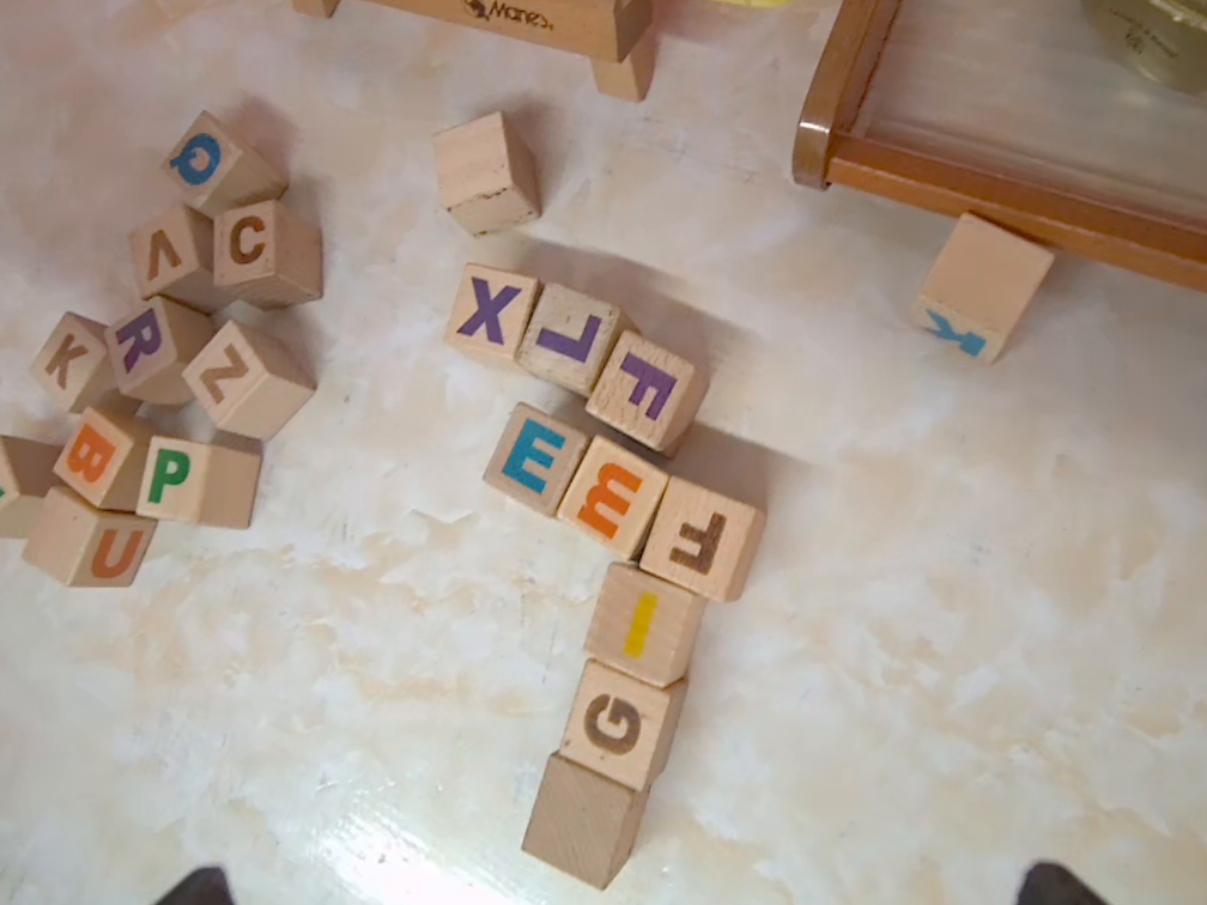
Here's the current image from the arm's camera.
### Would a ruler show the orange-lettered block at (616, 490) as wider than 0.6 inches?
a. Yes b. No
a

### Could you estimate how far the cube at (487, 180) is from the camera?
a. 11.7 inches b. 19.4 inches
a

